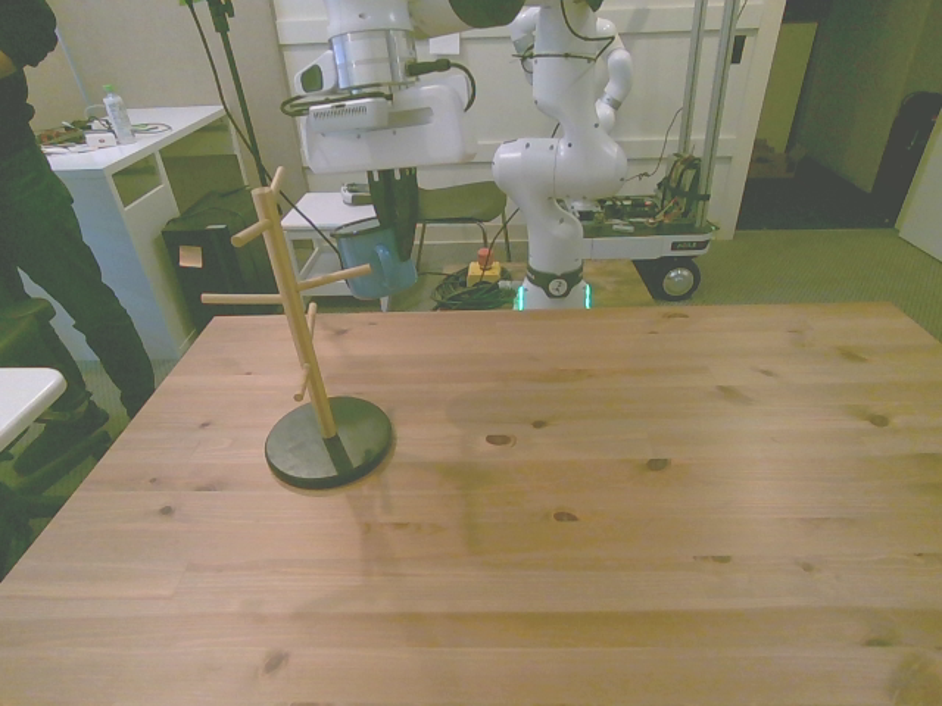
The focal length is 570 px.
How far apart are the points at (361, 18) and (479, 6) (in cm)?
11.6
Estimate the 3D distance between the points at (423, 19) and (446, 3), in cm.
3.7
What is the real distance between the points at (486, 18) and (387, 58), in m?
0.111
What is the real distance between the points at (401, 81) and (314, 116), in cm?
11.6
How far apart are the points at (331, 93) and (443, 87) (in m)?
0.134
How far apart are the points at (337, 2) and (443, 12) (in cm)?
10.9
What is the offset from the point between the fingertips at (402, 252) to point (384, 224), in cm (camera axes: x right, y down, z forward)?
-1.8, -2.8, -1.7
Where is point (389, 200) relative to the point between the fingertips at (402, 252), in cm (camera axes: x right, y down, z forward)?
-1.1, -5.2, -2.8
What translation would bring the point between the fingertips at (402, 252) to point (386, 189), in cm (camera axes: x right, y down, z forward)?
-1.3, -6.3, -3.5
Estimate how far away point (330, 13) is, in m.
0.544
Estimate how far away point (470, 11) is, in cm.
56.4
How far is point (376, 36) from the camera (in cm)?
53.4
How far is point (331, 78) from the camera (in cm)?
56.6
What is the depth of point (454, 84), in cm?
54.8
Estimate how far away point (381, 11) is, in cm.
53.1
